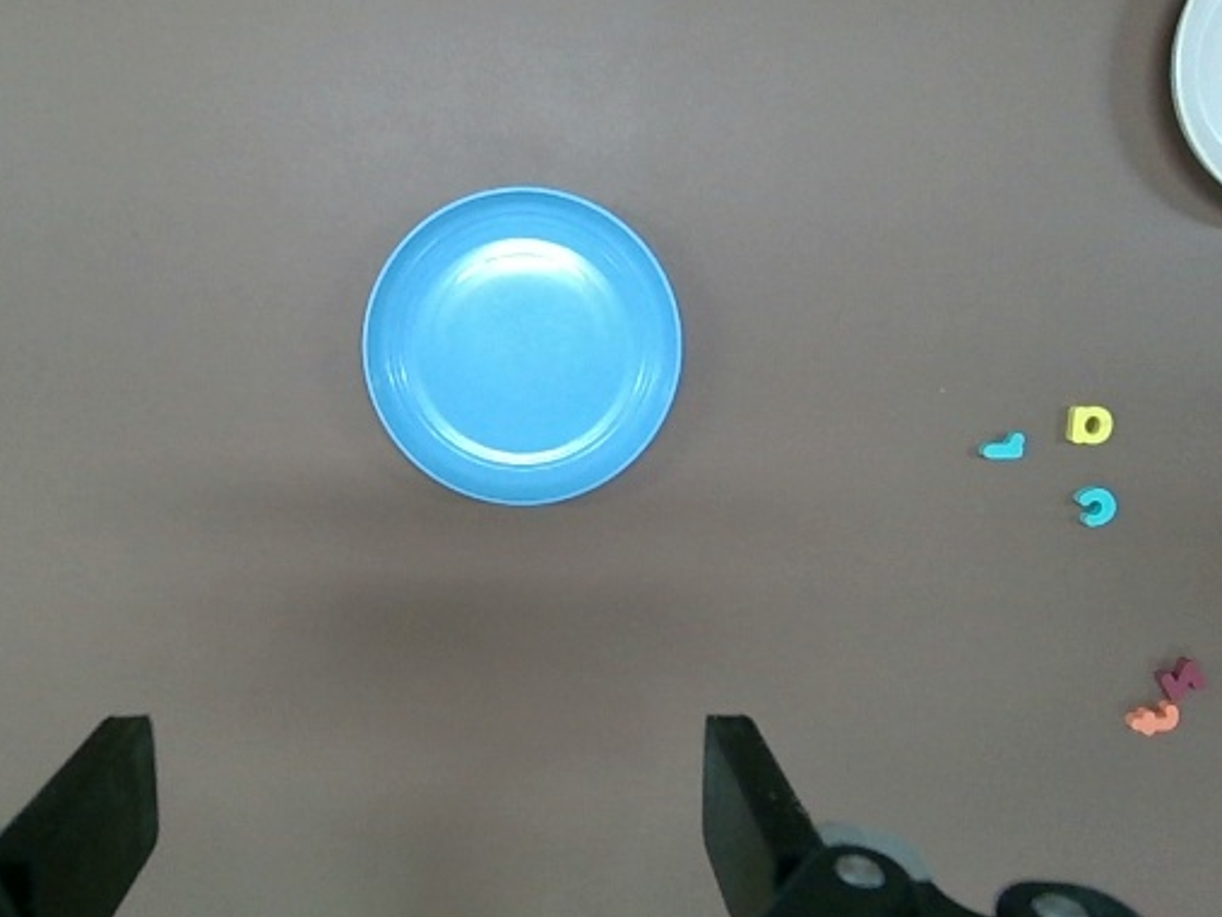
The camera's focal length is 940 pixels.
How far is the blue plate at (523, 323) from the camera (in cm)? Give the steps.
Real size ≈ 19.5 cm
Opposite edges: (521, 188), (521, 504)
Size in the image = 504 − 188 = 316 px
Distance from the camera = focal length × real size / size in the image = 940 × 19.5 / 316 = 58.0 cm
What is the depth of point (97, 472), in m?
0.608
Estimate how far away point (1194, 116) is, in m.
0.555
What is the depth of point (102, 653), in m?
0.622
